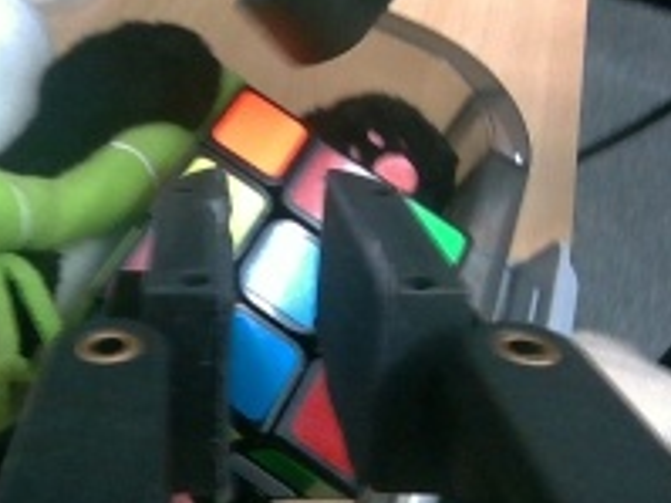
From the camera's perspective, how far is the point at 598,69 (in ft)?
4.72

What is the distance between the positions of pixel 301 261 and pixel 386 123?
64 mm

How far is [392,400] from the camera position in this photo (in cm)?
8.0

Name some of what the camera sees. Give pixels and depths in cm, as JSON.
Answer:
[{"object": "cube", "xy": [257, 133], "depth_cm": 14.0}]

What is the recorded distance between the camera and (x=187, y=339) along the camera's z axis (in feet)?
0.26

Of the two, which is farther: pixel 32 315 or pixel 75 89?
pixel 75 89

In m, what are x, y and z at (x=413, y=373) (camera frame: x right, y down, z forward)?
(0.008, 0.012, 0.079)

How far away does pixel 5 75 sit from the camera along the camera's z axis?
0.552ft

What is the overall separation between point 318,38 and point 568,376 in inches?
2.89

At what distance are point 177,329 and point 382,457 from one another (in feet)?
0.09

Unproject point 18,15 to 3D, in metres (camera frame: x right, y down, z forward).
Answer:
(-0.084, -0.063, 0.180)

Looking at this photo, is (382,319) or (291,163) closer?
(382,319)

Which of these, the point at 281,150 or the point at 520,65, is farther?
the point at 520,65

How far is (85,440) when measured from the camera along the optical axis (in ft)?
0.19

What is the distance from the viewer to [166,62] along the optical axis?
182mm

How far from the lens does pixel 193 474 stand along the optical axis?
8.3 centimetres

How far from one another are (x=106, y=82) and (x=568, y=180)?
9.90 inches

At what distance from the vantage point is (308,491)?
132mm
